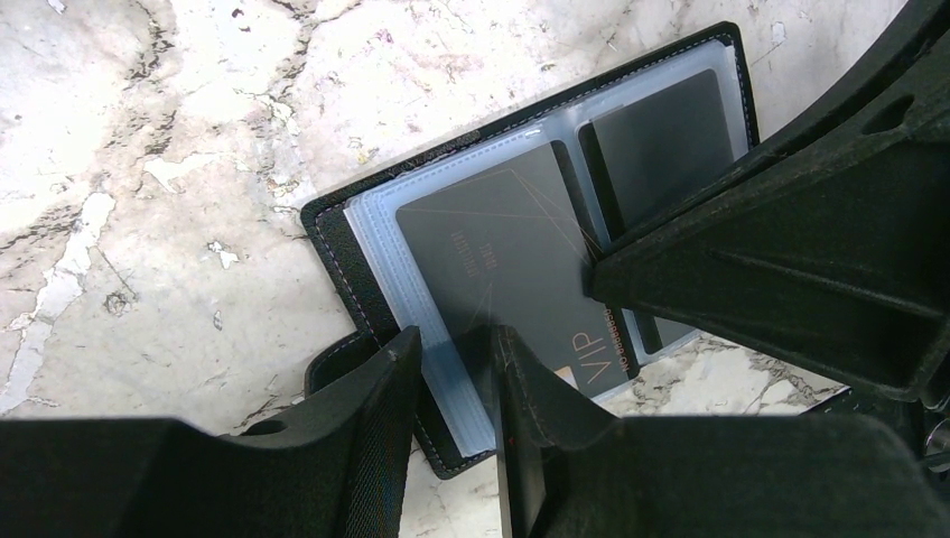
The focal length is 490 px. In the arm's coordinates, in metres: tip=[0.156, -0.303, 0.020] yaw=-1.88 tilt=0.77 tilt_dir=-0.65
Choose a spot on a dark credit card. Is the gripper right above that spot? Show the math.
Dark credit card: pixel (493, 232)
Going straight down, the gripper lands at: (448, 328)
Error right in the image ≈ 0.015 m
Error up in the image ≈ 0.030 m
Image right, in the arm's axes = (cos(yaw), sin(yaw)) = (cos(-1.88), sin(-1.88)) = (-0.304, -0.953)
Image up, in the arm's axes = (-sin(yaw), cos(yaw)) = (0.953, -0.304)
Move = error right * image right + error up * image up = 0.015 * (-0.304, -0.953) + 0.030 * (0.953, -0.304) = (0.024, -0.023) m
Target = tip + move = (0.156, -0.303) + (0.024, -0.023) = (0.180, -0.326) m
Length of the move = sqrt(0.024^2 + (-0.023)^2) = 0.033 m
Lined up (within 0.02 m)? 0.033 >= 0.02, so no
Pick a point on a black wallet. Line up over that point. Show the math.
Black wallet: pixel (331, 234)
Going straight down, the gripper lands at: (448, 328)
Error right in the image ≈ -0.035 m
Error up in the image ≈ 0.031 m
Image right, in the arm's axes = (cos(yaw), sin(yaw)) = (cos(-1.88), sin(-1.88)) = (-0.304, -0.953)
Image up, in the arm's axes = (-sin(yaw), cos(yaw)) = (0.953, -0.304)
Move = error right * image right + error up * image up = -0.035 * (-0.304, -0.953) + 0.031 * (0.953, -0.304) = (0.040, 0.024) m
Target = tip + move = (0.156, -0.303) + (0.040, 0.024) = (0.196, -0.279) m
Length of the move = sqrt(0.040^2 + 0.024^2) = 0.047 m
Lined up before moving (within 0.02 m)? 0.047 >= 0.02, so no
